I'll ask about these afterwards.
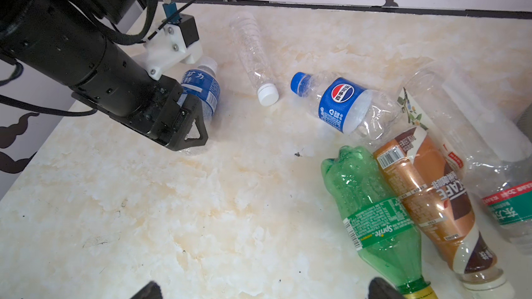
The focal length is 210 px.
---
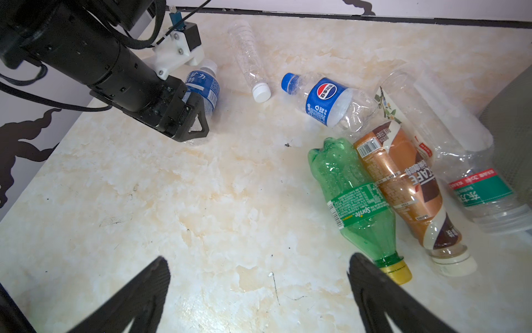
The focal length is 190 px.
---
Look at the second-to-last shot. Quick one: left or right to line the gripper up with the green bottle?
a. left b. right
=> b
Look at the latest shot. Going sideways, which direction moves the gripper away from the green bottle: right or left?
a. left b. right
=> a
